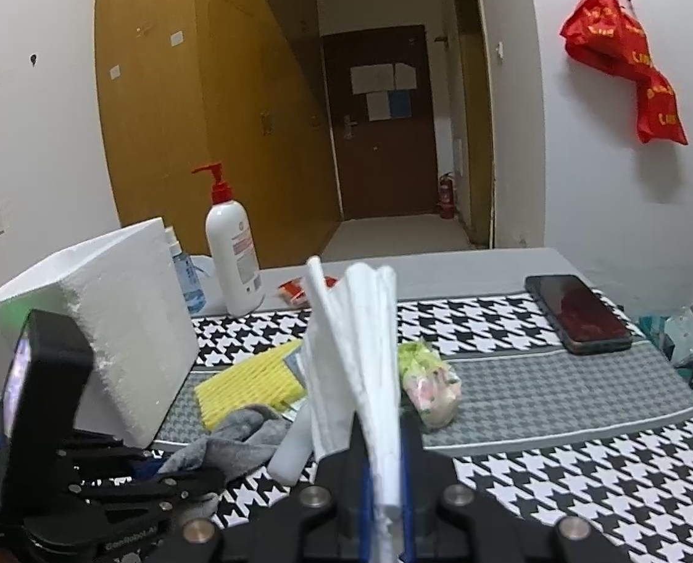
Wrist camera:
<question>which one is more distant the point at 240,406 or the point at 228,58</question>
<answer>the point at 228,58</answer>
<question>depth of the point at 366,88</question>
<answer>about 3.52m</answer>
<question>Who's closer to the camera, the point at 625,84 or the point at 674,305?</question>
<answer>the point at 625,84</answer>
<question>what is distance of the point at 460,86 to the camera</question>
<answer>about 2.57m</answer>
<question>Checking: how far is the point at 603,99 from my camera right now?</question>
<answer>about 1.01m</answer>
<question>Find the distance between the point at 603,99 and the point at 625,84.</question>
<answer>about 0.13m</answer>
